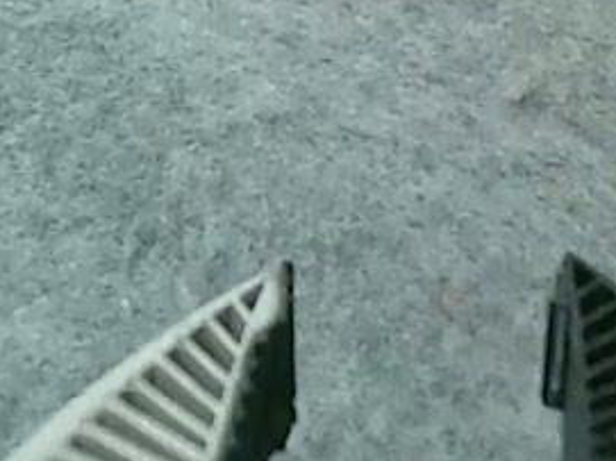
How far is it from the point at (419, 110) over to the point at (392, 35), in inches?
Answer:
1.0 in
Which one is more in the foreground, the point at (526, 300) or the point at (392, 35)?
Answer:
the point at (526, 300)
From where the camera is, is the point at (419, 110) the more distant one compared to the point at (496, 455)? True or false?
Answer:
true
